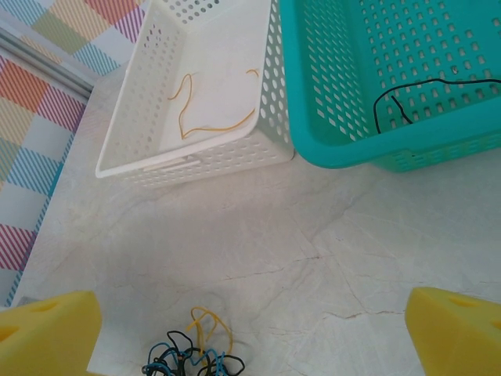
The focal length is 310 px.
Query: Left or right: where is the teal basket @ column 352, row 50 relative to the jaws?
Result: right
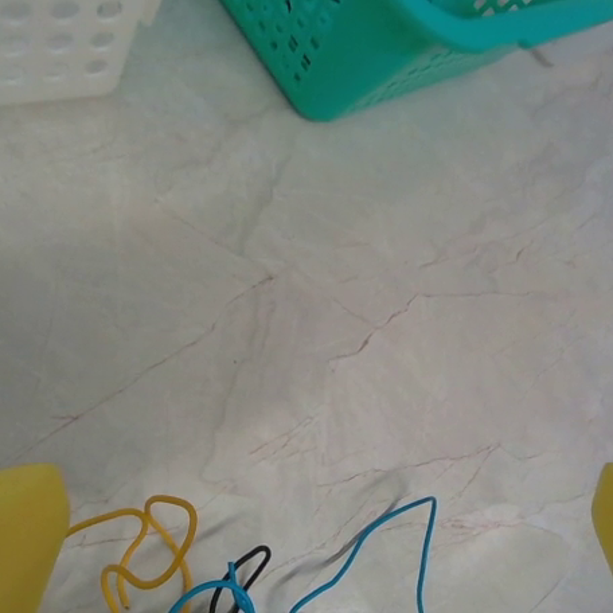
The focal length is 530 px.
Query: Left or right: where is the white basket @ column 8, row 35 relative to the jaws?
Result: left
